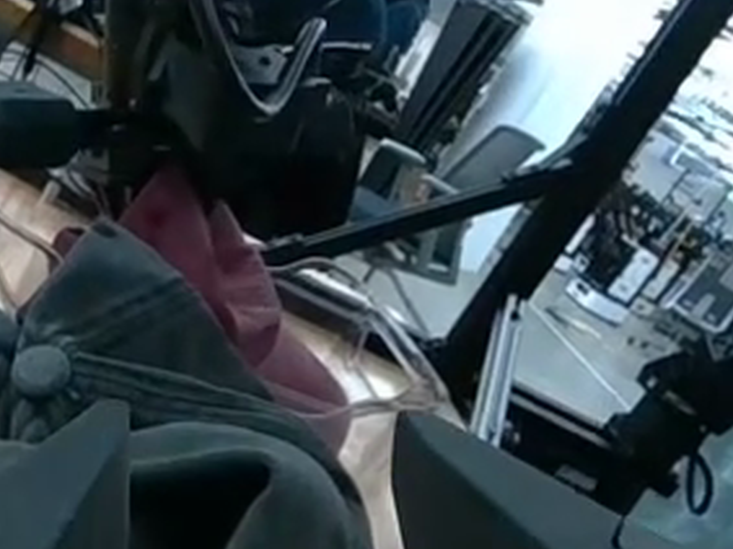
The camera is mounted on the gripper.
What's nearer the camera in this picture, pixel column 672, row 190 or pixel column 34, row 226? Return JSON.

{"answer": "pixel column 34, row 226"}

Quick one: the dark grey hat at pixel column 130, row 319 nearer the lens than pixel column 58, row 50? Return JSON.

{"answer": true}

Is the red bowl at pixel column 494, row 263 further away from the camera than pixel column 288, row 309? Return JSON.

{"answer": null}

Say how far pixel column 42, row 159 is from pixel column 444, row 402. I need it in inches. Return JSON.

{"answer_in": 21.1}

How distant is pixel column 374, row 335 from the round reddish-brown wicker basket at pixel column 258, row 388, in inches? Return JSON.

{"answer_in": null}

